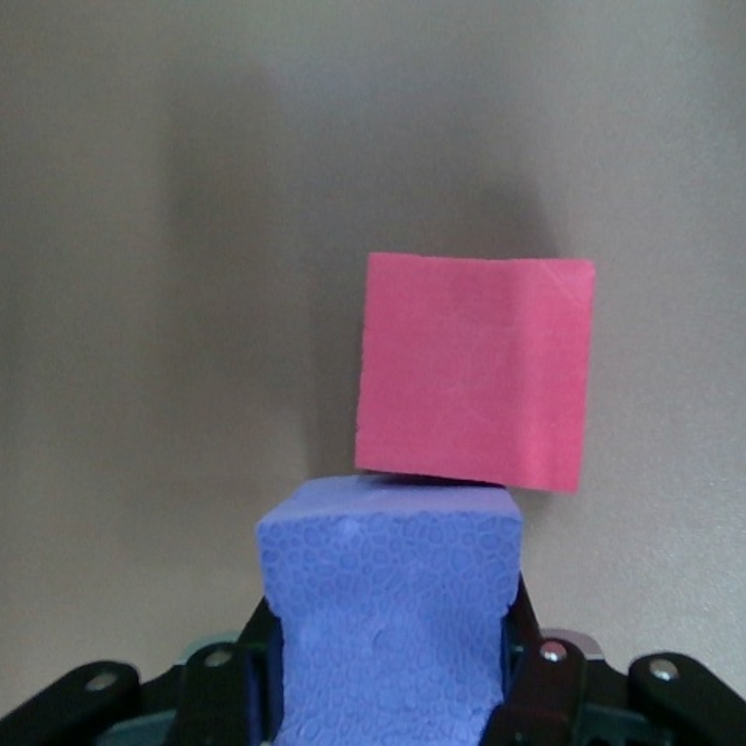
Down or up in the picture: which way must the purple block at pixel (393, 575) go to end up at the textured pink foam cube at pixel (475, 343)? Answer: Up.
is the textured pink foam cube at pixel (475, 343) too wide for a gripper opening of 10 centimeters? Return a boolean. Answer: False
